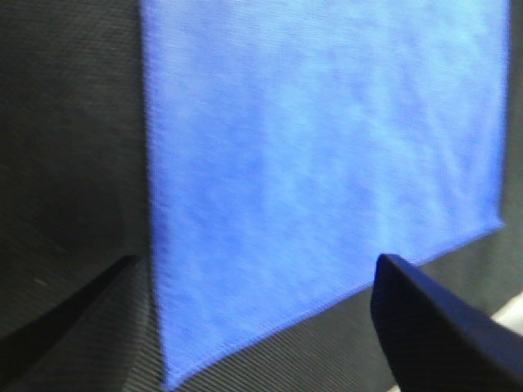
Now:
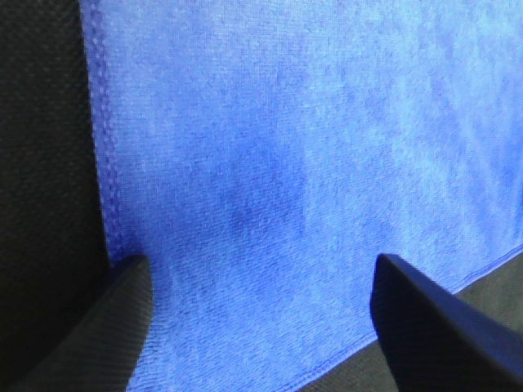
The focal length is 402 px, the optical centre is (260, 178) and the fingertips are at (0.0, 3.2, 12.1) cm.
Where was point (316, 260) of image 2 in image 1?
[310, 212]
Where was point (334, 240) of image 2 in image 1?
[324, 197]
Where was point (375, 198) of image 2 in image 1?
[358, 165]
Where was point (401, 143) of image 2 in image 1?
[378, 122]
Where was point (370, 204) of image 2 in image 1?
[354, 170]
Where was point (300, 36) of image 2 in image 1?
[297, 23]
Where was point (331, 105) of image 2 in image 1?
[322, 83]
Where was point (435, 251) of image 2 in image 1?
[407, 220]
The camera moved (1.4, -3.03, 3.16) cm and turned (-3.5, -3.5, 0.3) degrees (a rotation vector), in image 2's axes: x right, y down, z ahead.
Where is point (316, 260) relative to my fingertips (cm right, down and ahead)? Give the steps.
In image 1: (310, 212)
Lens distortion: small
Corrected for the turn = (310, 212) rotated by (3.5, 3.5, -0.3) degrees = (335, 187)
Disparity in y = 187 - 260 = -73 px
Pixels from centre = 187 - 178 = 9 px
Depth = (focal length · move down - pixels from centre · move ahead) / disparity = (402 · (-3.03) - 9 · 3.16) / (-73) = (-1218.06 - 28.44) / (-73) = -1246.5 / (-73) = 17.1 cm
Right of the camera = (x - centre x) · depth / focal length = (316 - 260) · 17.1 / 402 = 2.4 cm
Down from the camera = (y - centre y) · depth / focal length = (260 - 178) · 17.1 / 402 = 3.5 cm
Offset = (right, down, depth) - fingertips = (2.4, 3.5, 17.1) - (0.0, 3.2, 12.1) = (2.4, 0.3, 5.0) cm
Between the fingers? no
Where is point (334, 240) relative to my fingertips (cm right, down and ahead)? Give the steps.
In image 1: (324, 197)
Lens distortion: small
Corrected for the turn = (324, 197) rotated by (3.5, 3.5, -0.3) degrees = (349, 172)
Disparity in y = 172 - 240 = -68 px
Pixels from centre = 172 - 178 = -6 px
Depth = (focal length · move down - pixels from centre · move ahead) / disparity = (402 · (-3.03) - (-6) · 3.16) / (-68) = (-1218.06 - (-18.96)) / (-68) = -1199.1 / (-68) = 17.6 cm
Right of the camera = (x - centre x) · depth / focal length = (334 - 260) · 17.6 / 402 = 3.2 cm
Down from the camera = (y - centre y) · depth / focal length = (240 - 178) · 17.6 / 402 = 2.7 cm
Offset = (right, down, depth) - fingertips = (3.2, 2.7, 17.6) - (0.0, 3.2, 12.1) = (3.2, -0.5, 5.5) cm
Between the fingers? no
